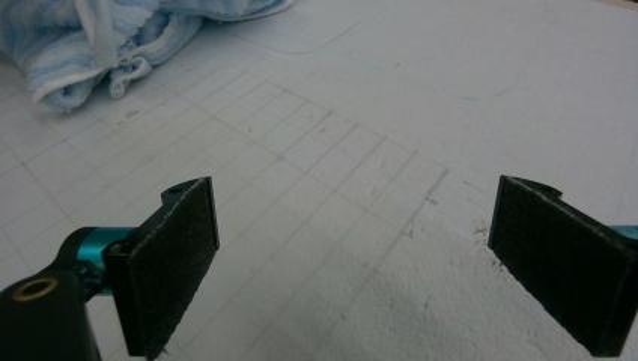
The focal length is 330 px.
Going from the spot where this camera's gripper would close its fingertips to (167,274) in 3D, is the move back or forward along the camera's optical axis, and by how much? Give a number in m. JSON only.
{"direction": "back", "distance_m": 0.040}

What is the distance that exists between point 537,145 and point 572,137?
2.2cm

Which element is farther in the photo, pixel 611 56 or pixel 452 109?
pixel 611 56

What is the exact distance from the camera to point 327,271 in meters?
0.140

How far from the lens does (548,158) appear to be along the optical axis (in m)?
0.174

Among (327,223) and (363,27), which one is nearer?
(327,223)

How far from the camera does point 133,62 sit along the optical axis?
23.0 cm

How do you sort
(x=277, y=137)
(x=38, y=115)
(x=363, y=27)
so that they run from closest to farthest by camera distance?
1. (x=277, y=137)
2. (x=38, y=115)
3. (x=363, y=27)

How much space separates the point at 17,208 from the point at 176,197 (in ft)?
0.480

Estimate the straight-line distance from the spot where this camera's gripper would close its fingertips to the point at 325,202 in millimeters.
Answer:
50

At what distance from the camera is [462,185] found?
165 millimetres

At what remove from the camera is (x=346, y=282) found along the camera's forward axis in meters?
0.136

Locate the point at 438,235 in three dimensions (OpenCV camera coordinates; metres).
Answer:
(0.054, 0.025, 0.148)

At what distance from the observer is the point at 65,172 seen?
182 mm

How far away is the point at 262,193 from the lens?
0.167 m

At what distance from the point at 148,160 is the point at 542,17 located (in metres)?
0.323

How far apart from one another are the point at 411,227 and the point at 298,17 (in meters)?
0.225

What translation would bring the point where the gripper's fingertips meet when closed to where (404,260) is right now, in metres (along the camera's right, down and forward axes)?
(0.028, 0.028, 0.029)

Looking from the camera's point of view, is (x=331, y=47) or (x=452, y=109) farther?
(x=331, y=47)

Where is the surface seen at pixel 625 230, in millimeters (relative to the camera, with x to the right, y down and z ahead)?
(65, 11, 69)

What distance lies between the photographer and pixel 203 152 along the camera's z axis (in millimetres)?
187

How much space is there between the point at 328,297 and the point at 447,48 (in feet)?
0.687

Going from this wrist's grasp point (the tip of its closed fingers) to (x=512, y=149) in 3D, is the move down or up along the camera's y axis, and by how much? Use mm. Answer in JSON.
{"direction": "up", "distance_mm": 23}

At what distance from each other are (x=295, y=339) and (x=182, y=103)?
16.8 centimetres

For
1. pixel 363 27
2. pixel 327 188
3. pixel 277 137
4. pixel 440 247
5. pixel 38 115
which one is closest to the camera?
pixel 440 247

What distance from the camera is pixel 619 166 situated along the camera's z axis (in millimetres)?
169

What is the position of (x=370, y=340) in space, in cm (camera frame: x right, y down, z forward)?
(2.0, 6.0, 12.2)
